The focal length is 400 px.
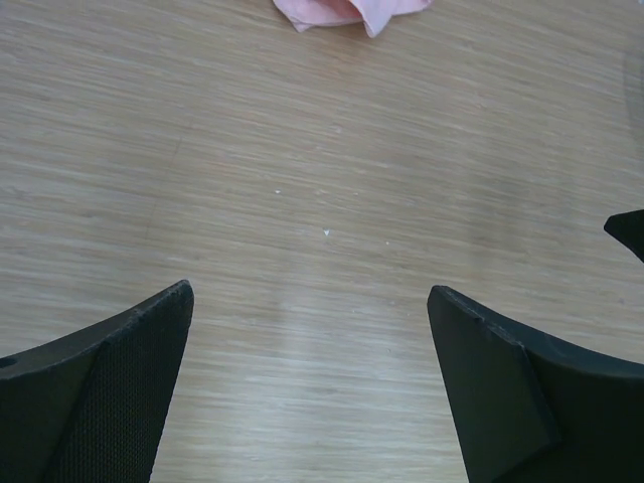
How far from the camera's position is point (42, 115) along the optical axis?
0.353m

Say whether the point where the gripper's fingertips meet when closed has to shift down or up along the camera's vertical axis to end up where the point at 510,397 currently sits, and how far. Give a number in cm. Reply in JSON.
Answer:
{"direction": "down", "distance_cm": 1.7}

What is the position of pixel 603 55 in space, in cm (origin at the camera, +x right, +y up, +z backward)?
(38.7, 26.0, -53.9)

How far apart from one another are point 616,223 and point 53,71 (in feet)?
1.613

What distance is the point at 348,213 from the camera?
0.408 metres

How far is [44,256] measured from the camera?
13.17 inches

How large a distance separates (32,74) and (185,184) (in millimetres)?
168

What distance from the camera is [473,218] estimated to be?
17.46 inches

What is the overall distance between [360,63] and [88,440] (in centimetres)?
44.6

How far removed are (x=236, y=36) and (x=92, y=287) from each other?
0.287 metres

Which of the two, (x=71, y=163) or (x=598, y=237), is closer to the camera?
(x=71, y=163)

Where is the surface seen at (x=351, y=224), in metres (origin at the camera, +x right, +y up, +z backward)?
(0.030, 0.019, -0.407)

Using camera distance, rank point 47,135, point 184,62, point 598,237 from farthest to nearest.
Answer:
1. point 598,237
2. point 184,62
3. point 47,135

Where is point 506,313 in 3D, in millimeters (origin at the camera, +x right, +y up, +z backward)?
(203, -77, -433)

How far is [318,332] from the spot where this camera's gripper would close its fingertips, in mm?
240

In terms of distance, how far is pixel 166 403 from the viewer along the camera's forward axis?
12.4 centimetres

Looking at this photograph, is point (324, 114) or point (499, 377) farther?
point (324, 114)

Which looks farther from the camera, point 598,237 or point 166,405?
point 598,237

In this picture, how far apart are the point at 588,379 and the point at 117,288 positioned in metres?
0.359

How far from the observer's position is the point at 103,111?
14.43 inches

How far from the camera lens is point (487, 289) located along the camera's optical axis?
432 millimetres

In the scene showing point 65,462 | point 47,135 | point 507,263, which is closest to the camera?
point 65,462

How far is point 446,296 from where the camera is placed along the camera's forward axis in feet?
0.434

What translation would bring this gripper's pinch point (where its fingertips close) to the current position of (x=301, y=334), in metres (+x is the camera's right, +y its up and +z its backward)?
(-0.017, -0.068, -0.227)

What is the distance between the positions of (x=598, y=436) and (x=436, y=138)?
424mm

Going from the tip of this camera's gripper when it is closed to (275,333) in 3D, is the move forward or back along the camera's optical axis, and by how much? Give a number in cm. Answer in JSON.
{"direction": "forward", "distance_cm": 22.1}

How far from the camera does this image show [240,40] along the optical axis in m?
0.413
